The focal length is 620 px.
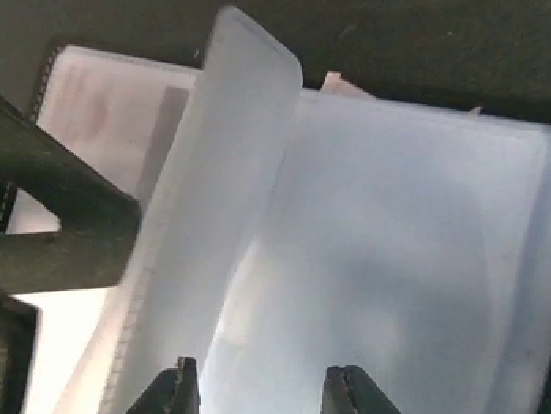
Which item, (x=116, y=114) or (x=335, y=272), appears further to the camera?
(x=116, y=114)

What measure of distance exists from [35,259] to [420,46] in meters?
0.088

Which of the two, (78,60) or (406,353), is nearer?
(406,353)

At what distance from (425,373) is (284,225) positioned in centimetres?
4.0

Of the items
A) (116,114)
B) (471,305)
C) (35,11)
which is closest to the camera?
(471,305)

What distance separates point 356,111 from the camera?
12.4 centimetres

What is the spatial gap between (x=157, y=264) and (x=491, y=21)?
0.081 meters

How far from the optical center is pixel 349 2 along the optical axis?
0.138 meters

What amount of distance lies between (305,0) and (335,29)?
0.011 meters

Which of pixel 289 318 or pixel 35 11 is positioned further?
pixel 35 11

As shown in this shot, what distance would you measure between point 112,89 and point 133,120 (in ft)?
0.038

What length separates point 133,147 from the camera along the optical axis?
0.149 metres

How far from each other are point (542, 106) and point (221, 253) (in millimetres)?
68

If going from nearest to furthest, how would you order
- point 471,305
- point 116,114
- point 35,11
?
point 471,305 < point 116,114 < point 35,11

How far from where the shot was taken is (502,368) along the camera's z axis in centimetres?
10.6

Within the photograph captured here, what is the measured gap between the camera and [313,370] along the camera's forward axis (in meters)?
0.123

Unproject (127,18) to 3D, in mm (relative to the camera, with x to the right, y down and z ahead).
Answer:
(-41, -52, 168)

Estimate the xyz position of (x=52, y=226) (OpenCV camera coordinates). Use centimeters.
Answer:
(-6.2, 0.5, 16.8)

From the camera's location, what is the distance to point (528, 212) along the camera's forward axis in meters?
0.107

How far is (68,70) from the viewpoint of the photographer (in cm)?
16.4

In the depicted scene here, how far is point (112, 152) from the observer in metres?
0.152

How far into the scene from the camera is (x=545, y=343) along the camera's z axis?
10.4 centimetres

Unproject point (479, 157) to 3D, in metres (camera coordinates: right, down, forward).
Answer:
(0.036, -0.009, 0.111)
